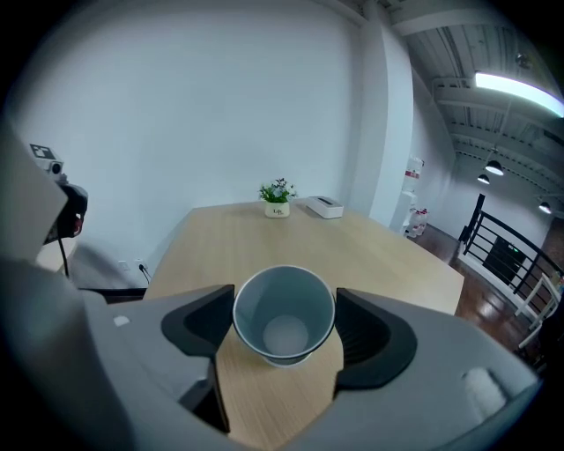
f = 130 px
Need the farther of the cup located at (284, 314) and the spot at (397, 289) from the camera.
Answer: The spot at (397, 289).
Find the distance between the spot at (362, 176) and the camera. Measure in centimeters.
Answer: 100.2 centimeters.
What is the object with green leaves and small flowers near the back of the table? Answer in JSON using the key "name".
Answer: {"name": "potted plant"}
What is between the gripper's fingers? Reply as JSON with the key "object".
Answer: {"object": "cup"}
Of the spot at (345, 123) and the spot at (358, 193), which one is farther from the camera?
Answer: The spot at (358, 193).
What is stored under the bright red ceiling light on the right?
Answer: The lit ceiling light on the right is white, not red.
